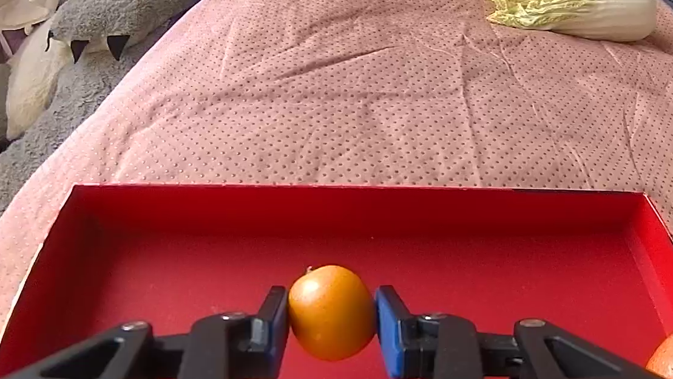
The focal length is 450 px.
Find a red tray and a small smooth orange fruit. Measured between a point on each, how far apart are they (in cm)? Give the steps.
Red tray: at (444, 202), depth ~ 22.8 cm
Small smooth orange fruit: at (332, 313), depth ~ 13.7 cm
Gap in the image plane ~ 6.6 cm
Depth gap = 22.8 - 13.7 = 9.1 cm
Straight-line distance = sqrt(gap in the image plane**2 + depth gap**2) = sqrt(6.6**2 + 9.1**2) = 11.2 cm
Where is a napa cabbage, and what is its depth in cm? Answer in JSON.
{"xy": [571, 2], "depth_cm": 40.5}
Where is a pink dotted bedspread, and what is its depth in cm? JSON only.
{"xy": [383, 105], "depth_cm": 33.7}
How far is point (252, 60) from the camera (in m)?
0.367
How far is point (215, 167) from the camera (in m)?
0.278
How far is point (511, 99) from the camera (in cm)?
34.0
